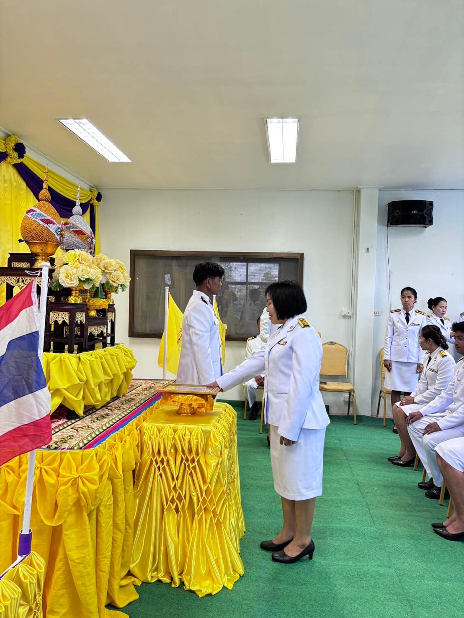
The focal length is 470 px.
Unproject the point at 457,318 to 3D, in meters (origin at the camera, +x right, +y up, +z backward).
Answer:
(3.27, -0.14, -6.75)

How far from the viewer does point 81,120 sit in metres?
4.63

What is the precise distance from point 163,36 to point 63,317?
2010 mm

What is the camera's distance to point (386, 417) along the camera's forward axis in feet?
22.5

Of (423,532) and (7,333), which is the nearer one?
(7,333)

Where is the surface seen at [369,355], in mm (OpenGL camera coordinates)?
(1981, -666, -6727)

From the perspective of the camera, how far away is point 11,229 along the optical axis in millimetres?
4879

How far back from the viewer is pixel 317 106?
410 centimetres

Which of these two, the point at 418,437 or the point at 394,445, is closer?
the point at 418,437

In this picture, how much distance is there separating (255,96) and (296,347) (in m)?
2.47

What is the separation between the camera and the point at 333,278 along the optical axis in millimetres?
6957

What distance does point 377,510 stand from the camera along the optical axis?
3531 mm

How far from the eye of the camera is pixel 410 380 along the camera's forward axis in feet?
20.4

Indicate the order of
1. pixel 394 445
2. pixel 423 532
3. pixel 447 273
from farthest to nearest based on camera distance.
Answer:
pixel 447 273 > pixel 394 445 > pixel 423 532

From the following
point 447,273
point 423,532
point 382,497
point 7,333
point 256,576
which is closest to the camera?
point 7,333

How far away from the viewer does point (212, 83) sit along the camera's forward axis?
3727 mm

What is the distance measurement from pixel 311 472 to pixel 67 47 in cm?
328

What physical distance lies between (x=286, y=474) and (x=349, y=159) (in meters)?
4.14

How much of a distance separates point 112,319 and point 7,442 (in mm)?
1768

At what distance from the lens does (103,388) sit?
8.96ft

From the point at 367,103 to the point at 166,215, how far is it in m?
3.84

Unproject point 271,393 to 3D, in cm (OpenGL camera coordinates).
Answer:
(23, -49, -270)

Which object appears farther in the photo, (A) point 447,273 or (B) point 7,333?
(A) point 447,273
